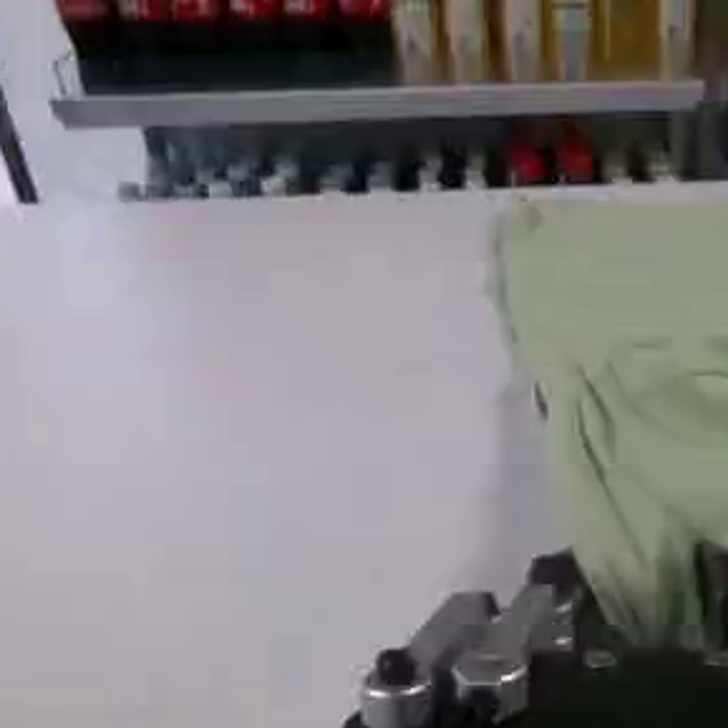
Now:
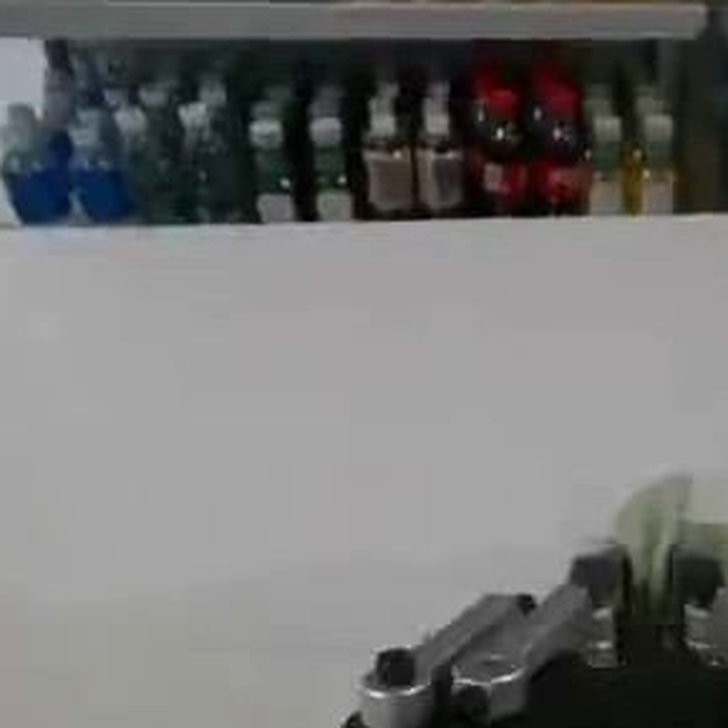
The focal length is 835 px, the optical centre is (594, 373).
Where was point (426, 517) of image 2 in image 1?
[466, 321]
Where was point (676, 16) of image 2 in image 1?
[678, 91]
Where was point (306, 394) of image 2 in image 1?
[386, 271]
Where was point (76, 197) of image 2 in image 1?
hidden
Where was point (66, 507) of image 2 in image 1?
[239, 319]
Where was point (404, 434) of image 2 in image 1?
[451, 288]
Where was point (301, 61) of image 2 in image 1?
[361, 147]
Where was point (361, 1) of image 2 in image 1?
[414, 87]
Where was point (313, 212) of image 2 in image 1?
hidden
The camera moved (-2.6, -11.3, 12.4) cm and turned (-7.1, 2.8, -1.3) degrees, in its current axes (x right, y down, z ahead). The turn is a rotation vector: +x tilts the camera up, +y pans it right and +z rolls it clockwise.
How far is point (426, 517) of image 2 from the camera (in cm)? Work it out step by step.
Match in image 1: (466, 321)
Lens distortion: small
With the camera's turn undone = (466, 321) rotated by (7.1, -2.8, 1.3) degrees = (424, 211)
Parallax in y = 211 - 517 = -306 px
Pixels from centre = 211 - 373 = -162 px
Depth = (focal length × move down - pixels from centre × move ahead) / parallax = (835 × (-11.3) - (-162) × 12.4) / (-306) = (-9435.5 - (-2008.8)) / (-306) = -7426.7 / (-306) = 24.3 cm
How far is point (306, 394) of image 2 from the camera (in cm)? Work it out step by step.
Match in image 1: (386, 271)
Lens distortion: small
With the camera's turn undone = (386, 271) rotated by (7.1, -2.8, 1.3) degrees = (340, 156)
Parallax in y = 156 - 394 = -238 px
Pixels from centre = 156 - 373 = -217 px
Depth = (focal length × move down - pixels from centre × move ahead) / parallax = (835 × (-11.3) - (-217) × 12.4) / (-238) = (-9435.5 - (-2690.8)) / (-238) = -6744.7 / (-238) = 28.3 cm
